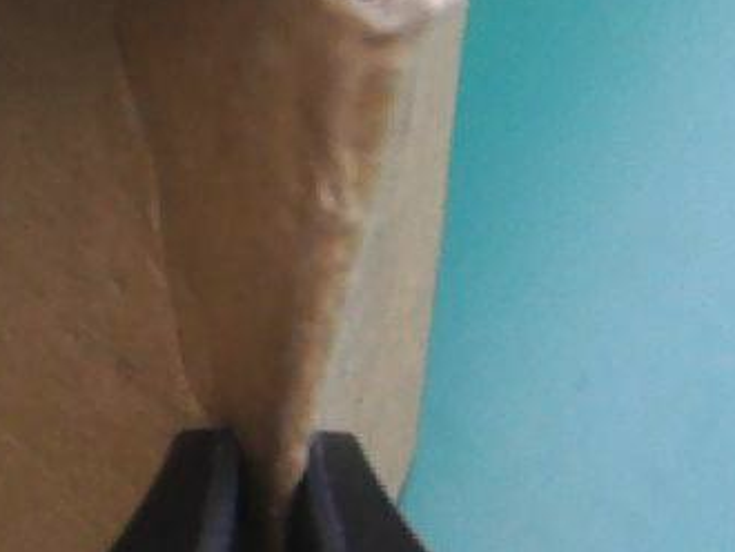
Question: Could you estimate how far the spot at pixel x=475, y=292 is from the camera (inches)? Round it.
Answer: Approx. 12 inches.

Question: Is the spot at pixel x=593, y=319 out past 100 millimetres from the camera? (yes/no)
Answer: Yes.

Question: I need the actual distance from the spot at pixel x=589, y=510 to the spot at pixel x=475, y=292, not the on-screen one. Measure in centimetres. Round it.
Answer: Approx. 6 centimetres.

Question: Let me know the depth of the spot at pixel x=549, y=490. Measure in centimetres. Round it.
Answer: Approx. 27 centimetres.

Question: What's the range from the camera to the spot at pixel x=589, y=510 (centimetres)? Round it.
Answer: Approx. 27 centimetres.

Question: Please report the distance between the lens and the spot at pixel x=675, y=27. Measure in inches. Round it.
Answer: Approx. 14 inches.

